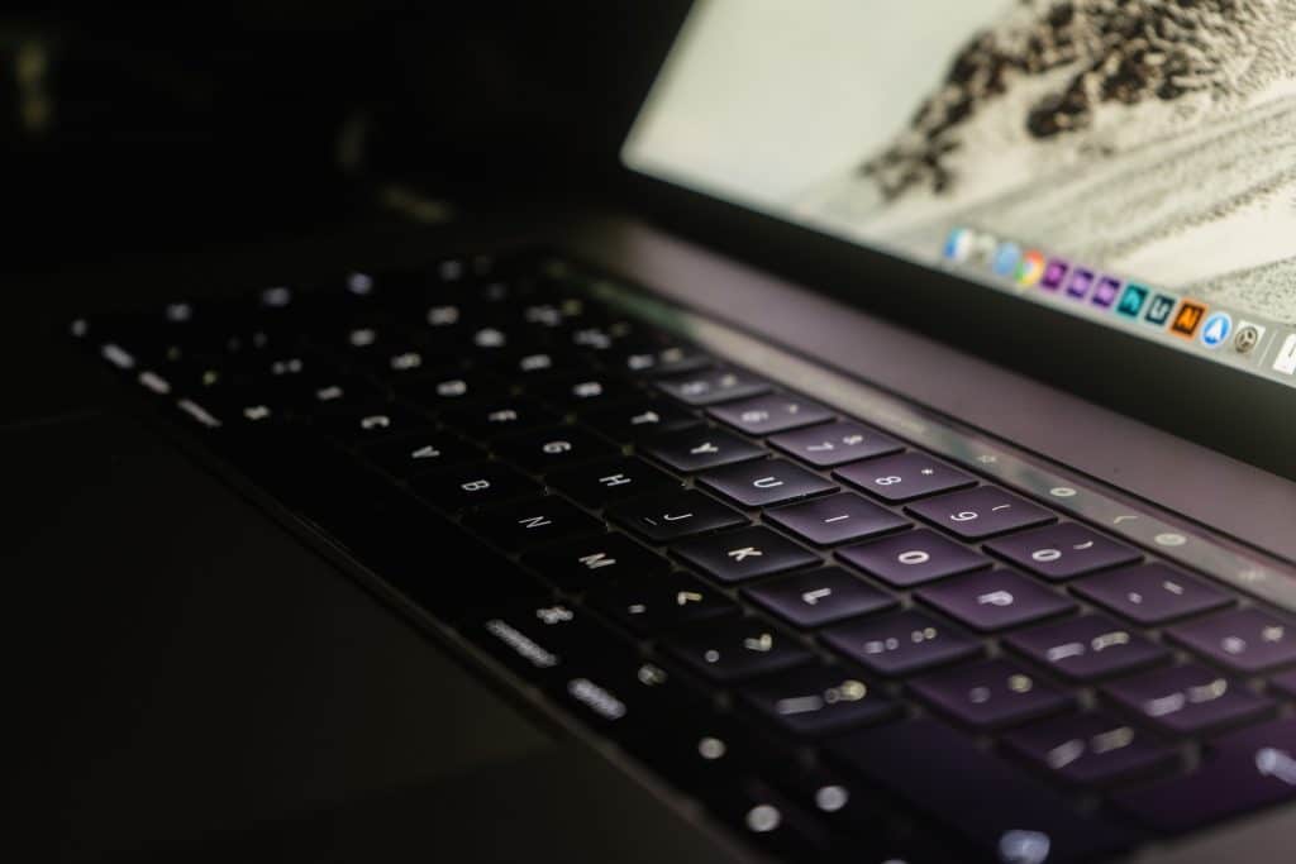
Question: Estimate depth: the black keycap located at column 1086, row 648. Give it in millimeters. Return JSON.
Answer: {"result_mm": 293}

